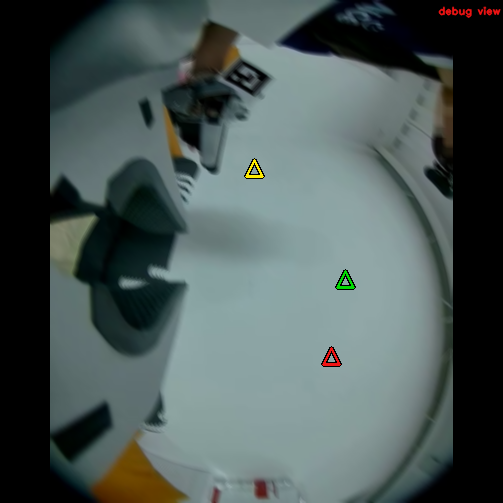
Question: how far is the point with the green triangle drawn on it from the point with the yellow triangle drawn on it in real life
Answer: About 86.5 cm apart.

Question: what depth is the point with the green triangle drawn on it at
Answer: Around 50.4 cm.

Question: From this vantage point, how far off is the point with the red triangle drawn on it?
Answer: Roughly 37.3 cm.

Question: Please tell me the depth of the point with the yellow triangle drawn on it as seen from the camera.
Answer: 80.4 cm, roughly.

